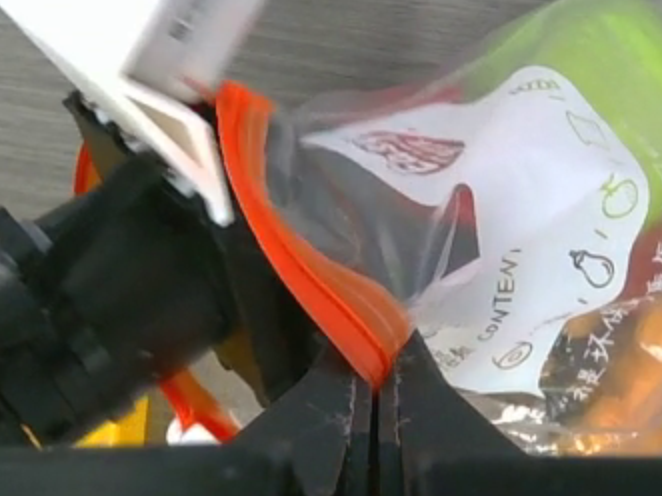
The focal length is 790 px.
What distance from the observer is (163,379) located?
208 millimetres

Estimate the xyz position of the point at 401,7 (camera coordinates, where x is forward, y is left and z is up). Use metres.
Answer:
(0.348, -0.032, 0.108)

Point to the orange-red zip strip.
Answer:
(323, 271)

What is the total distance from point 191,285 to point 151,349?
19 mm

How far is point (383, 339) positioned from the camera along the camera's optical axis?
4.72 inches

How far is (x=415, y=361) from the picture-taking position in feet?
0.372

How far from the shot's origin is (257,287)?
7.62 inches

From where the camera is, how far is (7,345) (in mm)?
185

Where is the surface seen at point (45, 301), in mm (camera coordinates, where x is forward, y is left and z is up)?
(191, 67, -12)

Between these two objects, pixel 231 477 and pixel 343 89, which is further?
pixel 343 89

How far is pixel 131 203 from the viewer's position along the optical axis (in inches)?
7.77

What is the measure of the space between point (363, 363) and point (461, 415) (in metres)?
0.022

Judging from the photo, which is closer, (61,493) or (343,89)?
(61,493)

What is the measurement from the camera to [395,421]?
91 millimetres

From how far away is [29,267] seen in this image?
0.637 ft

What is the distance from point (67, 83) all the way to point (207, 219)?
23.1 centimetres
